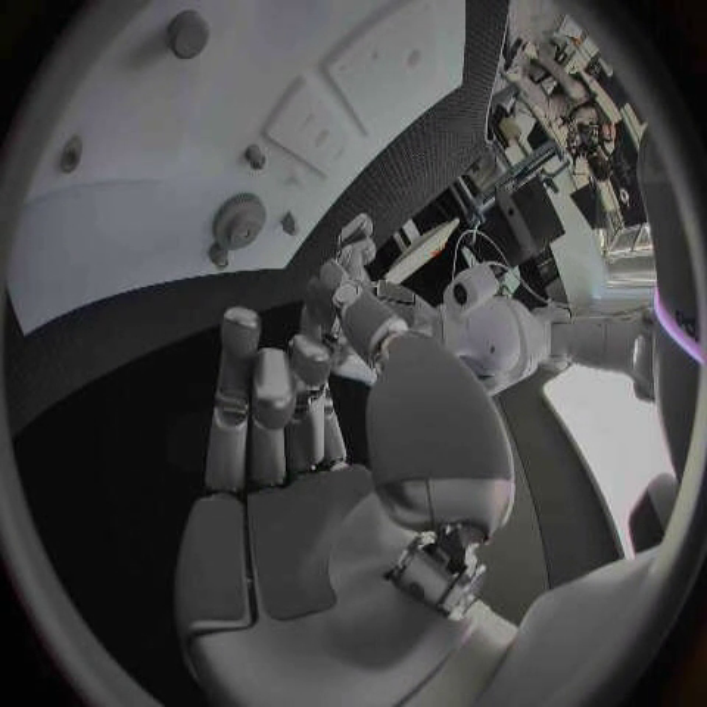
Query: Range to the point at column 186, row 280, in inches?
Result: Along the camera's viewing axis, the point at column 186, row 280 is 7.6 inches out.
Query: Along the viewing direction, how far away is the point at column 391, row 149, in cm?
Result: The estimated depth of the point at column 391, row 149 from the camera is 23.6 centimetres.
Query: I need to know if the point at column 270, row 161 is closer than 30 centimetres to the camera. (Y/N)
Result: Y
